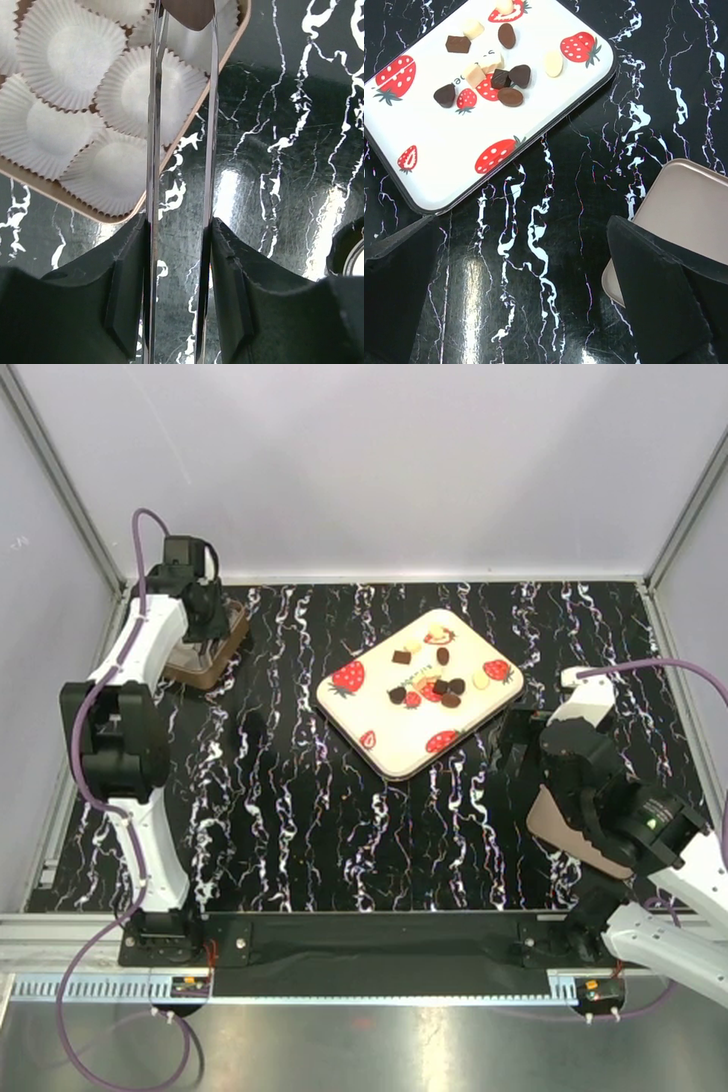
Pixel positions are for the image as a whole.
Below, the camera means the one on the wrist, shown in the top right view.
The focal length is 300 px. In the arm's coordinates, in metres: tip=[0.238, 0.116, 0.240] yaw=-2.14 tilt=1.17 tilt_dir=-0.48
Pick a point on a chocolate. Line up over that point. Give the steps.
Chocolate: at (500, 77)
Spot straight below the gripper: (565, 253)
Offset right in the picture ≈ -0.077 m
Offset up in the picture ≈ 0.244 m
Picture right, in the arm's axes = (cos(yaw), sin(yaw)) = (cos(-2.14), sin(-2.14)) = (-0.539, -0.842)
Picture up, in the arm's axes = (-sin(yaw), cos(yaw)) = (0.842, -0.539)
Move = offset right * picture right + offset up * picture up = -0.077 * (-0.539, -0.842) + 0.244 * (0.842, -0.539) = (0.247, -0.067) m
New position = tip + move = (0.238, 0.116) + (0.247, -0.067) = (0.485, 0.049) m
Length of the move = sqrt(0.247^2 + (-0.067)^2) = 0.256 m
Lined up before the move (within 0.02 m)? 0.256 >= 0.02, so no
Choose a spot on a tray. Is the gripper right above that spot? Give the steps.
Tray: at (432, 170)
Spot straight below the gripper: (565, 253)
Offset right in the picture ≈ -0.179 m
Offset up in the picture ≈ 0.118 m
Picture right, in the arm's axes = (cos(yaw), sin(yaw)) = (cos(-2.14), sin(-2.14)) = (-0.539, -0.842)
Picture up, in the arm's axes = (-sin(yaw), cos(yaw)) = (0.842, -0.539)
Move = offset right * picture right + offset up * picture up = -0.179 * (-0.539, -0.842) + 0.118 * (0.842, -0.539) = (0.196, 0.087) m
New position = tip + move = (0.238, 0.116) + (0.196, 0.087) = (0.434, 0.203) m
Length of the move = sqrt(0.196^2 + 0.087^2) = 0.214 m
Lined up (within 0.02 m)? 0.214 >= 0.02, so no
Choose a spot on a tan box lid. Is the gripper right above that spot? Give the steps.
Tan box lid: at (705, 220)
Spot straight below the gripper: (565, 253)
Offset right in the picture ≈ 0.163 m
Offset up in the picture ≈ 0.033 m
Picture right, in the arm's axes = (cos(yaw), sin(yaw)) = (cos(-2.14), sin(-2.14)) = (-0.539, -0.842)
Picture up, in the arm's axes = (-sin(yaw), cos(yaw)) = (0.842, -0.539)
Move = offset right * picture right + offset up * picture up = 0.163 * (-0.539, -0.842) + 0.033 * (0.842, -0.539) = (-0.060, -0.155) m
New position = tip + move = (0.238, 0.116) + (-0.060, -0.155) = (0.178, -0.039) m
Length of the move = sqrt((-0.060)^2 + (-0.155)^2) = 0.166 m
Lined up (within 0.02 m)? 0.166 >= 0.02, so no
